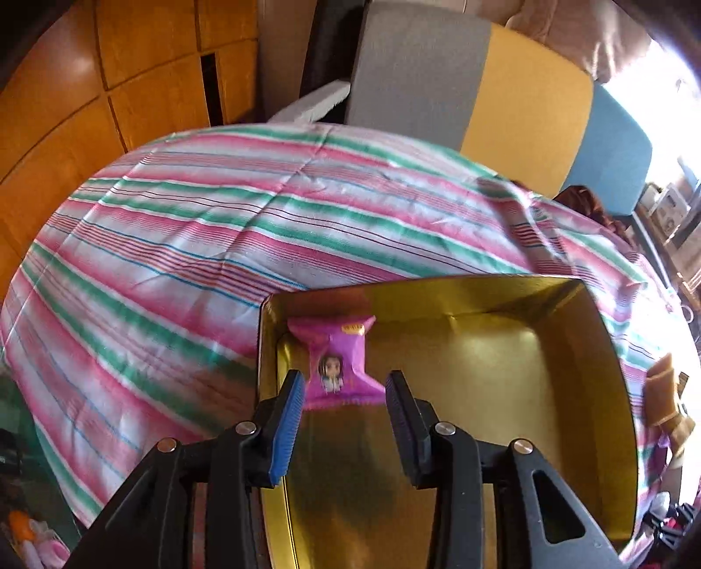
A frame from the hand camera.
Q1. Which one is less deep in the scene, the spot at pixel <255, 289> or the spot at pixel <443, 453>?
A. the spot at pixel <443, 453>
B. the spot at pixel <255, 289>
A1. A

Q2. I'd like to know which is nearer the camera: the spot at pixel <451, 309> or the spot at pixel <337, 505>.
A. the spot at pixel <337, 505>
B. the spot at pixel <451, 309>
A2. A

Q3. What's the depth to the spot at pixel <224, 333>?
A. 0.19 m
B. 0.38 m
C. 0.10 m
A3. A

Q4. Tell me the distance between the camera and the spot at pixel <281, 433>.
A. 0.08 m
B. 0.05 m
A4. A

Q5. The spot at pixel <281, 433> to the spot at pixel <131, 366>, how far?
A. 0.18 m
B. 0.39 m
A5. A

